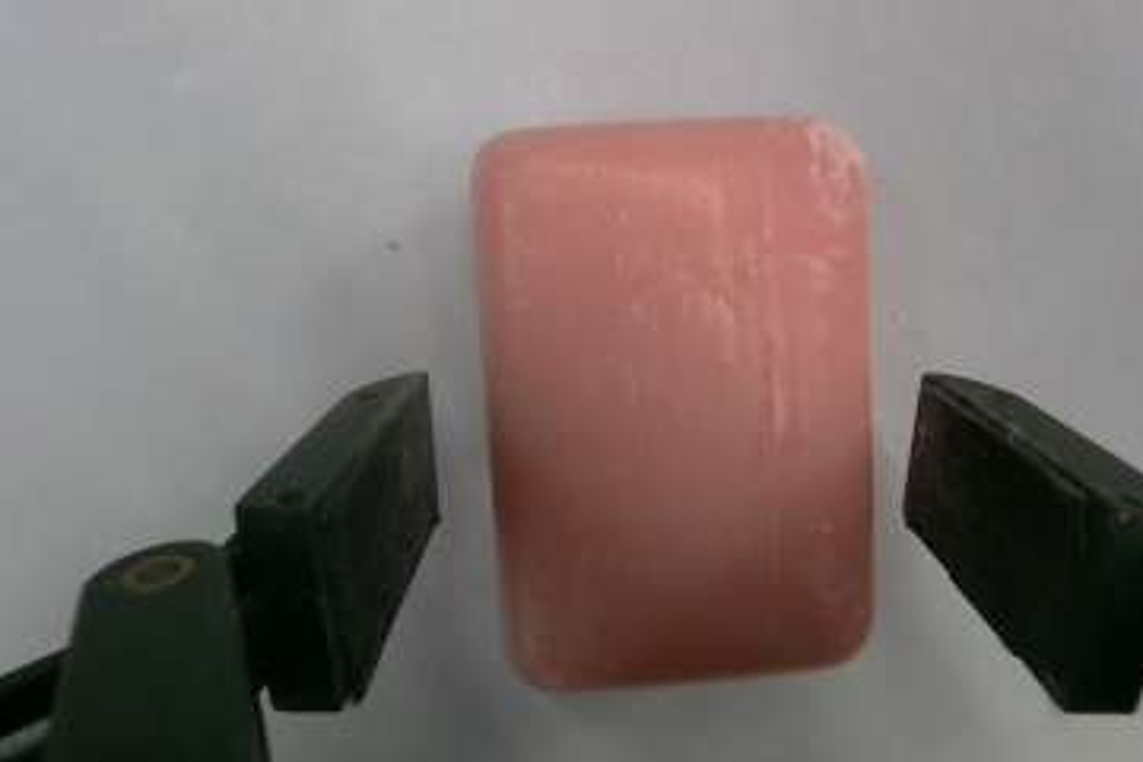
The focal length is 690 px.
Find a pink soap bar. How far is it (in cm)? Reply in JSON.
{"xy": [677, 395], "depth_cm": 8.9}
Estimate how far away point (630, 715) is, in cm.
12.4
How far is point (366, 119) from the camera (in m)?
0.11
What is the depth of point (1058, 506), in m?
0.07
